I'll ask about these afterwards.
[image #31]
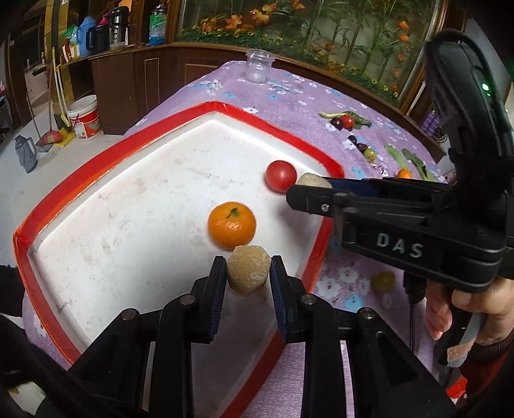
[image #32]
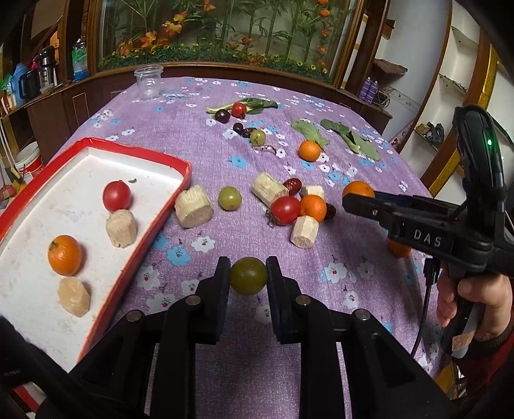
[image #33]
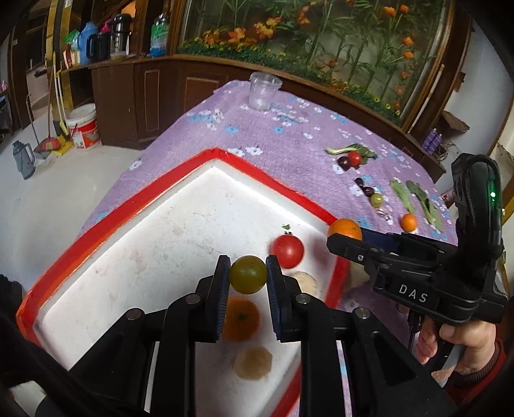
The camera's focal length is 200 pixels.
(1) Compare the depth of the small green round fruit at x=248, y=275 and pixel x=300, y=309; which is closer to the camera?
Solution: pixel x=300, y=309
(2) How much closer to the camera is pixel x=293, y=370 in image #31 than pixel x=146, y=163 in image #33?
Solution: 5.3 inches
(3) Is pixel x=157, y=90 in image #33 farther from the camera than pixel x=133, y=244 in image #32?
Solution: yes
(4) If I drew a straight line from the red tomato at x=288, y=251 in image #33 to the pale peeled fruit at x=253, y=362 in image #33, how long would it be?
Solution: 3.9 inches
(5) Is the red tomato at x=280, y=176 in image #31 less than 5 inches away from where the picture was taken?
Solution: no
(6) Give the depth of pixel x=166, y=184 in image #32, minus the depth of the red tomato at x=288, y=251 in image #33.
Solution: 1.8 inches
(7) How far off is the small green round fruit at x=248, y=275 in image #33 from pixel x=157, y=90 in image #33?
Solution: 56.9 inches
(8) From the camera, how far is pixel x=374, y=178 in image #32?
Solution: 13.0 inches
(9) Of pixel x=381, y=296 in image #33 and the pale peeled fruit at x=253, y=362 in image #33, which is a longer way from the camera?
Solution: pixel x=381, y=296 in image #33
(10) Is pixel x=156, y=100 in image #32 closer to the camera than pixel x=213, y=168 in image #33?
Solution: no
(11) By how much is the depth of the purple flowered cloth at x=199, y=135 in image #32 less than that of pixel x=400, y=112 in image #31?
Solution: 29.5 inches
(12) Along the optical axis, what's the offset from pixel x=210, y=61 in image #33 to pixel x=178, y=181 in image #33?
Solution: -29.3 inches
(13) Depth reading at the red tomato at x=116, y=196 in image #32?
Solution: 6.2 inches
